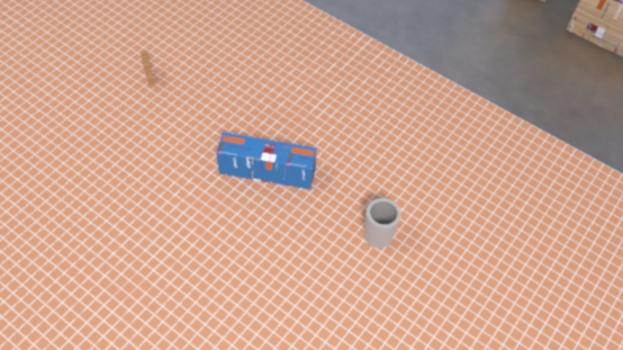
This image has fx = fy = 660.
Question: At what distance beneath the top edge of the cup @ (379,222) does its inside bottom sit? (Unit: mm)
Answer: 62

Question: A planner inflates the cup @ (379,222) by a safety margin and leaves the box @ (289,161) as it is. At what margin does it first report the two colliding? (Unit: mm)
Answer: 103

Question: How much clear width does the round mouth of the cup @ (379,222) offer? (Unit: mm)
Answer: 39

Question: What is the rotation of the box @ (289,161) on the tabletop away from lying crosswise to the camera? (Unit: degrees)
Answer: 11

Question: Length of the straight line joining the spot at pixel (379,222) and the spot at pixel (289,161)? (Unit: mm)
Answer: 161

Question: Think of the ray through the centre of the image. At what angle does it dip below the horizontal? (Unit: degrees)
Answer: 55

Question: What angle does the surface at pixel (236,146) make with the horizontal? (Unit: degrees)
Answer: 0

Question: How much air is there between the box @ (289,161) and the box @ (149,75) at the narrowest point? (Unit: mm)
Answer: 188

